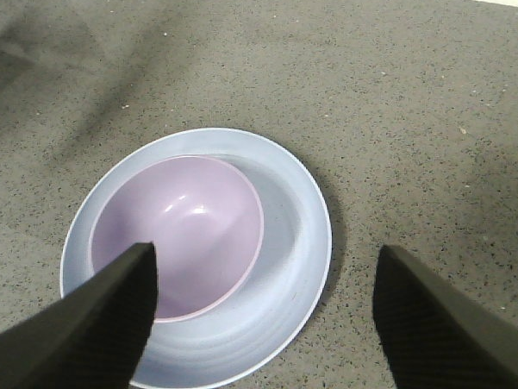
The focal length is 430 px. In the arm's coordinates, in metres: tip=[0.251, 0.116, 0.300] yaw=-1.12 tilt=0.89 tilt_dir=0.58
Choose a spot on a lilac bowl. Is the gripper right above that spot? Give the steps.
Lilac bowl: pixel (193, 205)
Spot straight below the gripper: (311, 359)
Error right in the picture ≈ -0.099 m
Error up in the picture ≈ 0.124 m
Picture right, in the arm's axes = (cos(yaw), sin(yaw)) = (cos(-1.12), sin(-1.12)) = (0.436, -0.900)
Picture up, in the arm's axes = (-sin(yaw), cos(yaw)) = (0.900, 0.436)
Move = error right × picture right + error up × picture up = -0.099 × (0.436, -0.900) + 0.124 × (0.900, 0.436) = (0.068, 0.143) m
Target = tip + move = (0.251, 0.116) + (0.068, 0.143) = (0.319, 0.259) m
Length of the move = √(0.068² + 0.143²) = 0.158 m
Lined up (within 0.02 m)? 0.158 ≥ 0.02, so no
